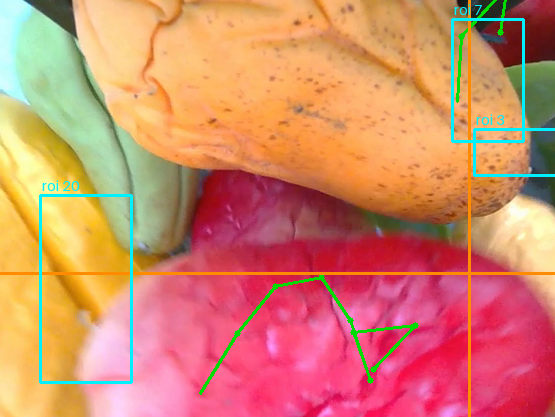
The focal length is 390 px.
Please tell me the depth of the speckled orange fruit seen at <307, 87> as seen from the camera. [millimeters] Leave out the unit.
63
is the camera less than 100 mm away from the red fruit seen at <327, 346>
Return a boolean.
True
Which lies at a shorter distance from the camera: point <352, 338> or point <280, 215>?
point <352, 338>
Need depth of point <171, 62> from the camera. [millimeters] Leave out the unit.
62
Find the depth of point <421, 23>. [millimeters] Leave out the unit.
62
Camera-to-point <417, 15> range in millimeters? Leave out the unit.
62
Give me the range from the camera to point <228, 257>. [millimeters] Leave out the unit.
74
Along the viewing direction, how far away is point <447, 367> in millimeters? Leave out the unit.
64
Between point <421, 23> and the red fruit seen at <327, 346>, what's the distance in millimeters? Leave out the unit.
55
